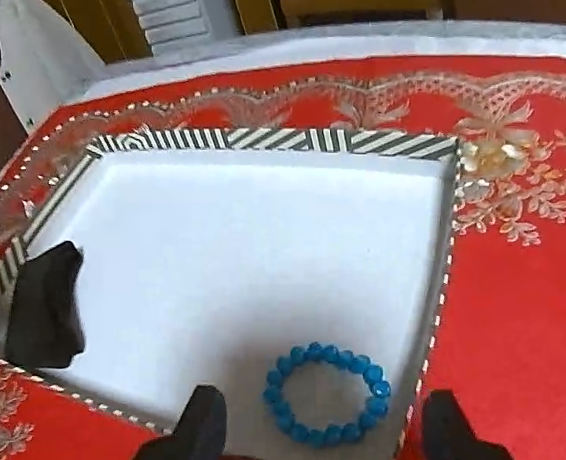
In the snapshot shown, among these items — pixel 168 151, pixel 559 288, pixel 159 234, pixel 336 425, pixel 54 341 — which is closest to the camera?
pixel 336 425

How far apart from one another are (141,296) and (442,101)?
298 mm

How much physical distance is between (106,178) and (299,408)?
30.8 centimetres

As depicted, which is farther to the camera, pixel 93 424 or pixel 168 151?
pixel 168 151

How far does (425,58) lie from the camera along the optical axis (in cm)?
45.8

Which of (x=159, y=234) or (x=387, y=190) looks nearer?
(x=387, y=190)

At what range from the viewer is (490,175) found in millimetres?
324

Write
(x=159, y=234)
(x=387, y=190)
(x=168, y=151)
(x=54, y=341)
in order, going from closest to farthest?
(x=54, y=341) → (x=387, y=190) → (x=159, y=234) → (x=168, y=151)

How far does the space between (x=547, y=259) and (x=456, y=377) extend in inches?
3.95

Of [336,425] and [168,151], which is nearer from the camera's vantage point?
[336,425]

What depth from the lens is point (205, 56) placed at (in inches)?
23.18

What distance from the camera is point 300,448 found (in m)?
0.225

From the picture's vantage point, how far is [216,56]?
0.577 meters

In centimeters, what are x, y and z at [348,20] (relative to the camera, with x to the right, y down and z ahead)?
(13.4, -45.8, 97.0)

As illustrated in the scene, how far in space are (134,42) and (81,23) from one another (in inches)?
6.46

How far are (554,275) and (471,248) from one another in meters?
0.056

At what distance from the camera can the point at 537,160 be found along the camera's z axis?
0.324 meters

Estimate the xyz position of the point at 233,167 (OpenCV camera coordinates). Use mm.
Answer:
(-41, -51, 395)

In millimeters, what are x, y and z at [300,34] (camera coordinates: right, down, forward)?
(19, -241, 560)

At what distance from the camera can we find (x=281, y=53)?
1.758 ft

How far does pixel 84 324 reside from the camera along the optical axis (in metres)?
0.323

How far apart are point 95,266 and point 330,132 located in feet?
0.680

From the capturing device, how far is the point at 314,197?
346 millimetres
